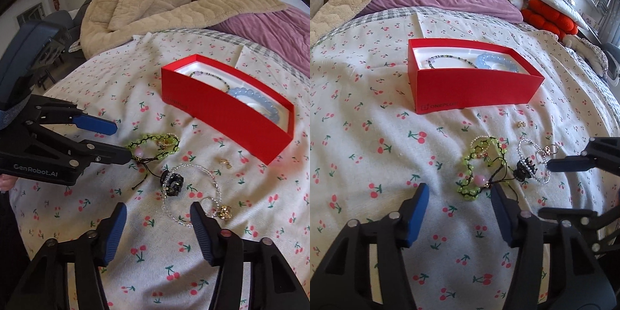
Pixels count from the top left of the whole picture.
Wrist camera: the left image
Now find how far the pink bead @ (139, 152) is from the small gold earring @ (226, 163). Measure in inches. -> approximately 3.9 in
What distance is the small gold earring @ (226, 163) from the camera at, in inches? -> approximately 5.9 in
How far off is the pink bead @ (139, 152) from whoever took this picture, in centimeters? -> approximately 17.0 cm
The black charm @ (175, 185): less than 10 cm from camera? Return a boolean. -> false
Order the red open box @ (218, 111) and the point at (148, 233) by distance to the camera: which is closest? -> the point at (148, 233)
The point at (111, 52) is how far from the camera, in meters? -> approximately 0.402 m
